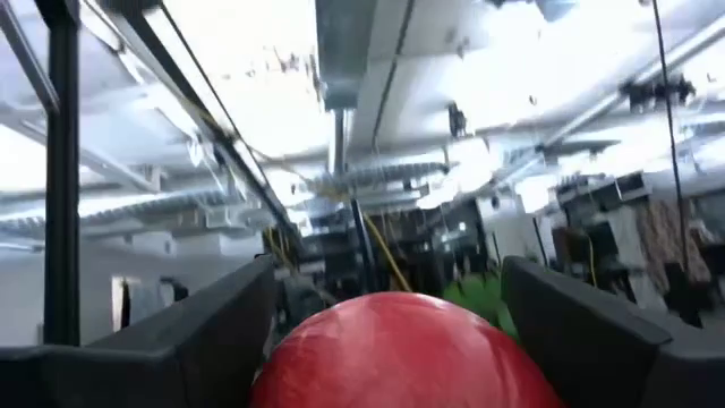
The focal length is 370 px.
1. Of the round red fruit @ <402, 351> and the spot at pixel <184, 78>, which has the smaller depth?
Pretty sure it's the round red fruit @ <402, 351>.
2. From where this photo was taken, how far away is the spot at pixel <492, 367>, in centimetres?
7.2cm from the camera.
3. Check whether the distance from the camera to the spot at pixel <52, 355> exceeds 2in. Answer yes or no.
no
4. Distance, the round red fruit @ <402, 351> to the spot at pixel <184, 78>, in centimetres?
218.1cm
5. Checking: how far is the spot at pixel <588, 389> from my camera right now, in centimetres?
About 7.3cm from the camera.
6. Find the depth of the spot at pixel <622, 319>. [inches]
Looks like 2.6in.
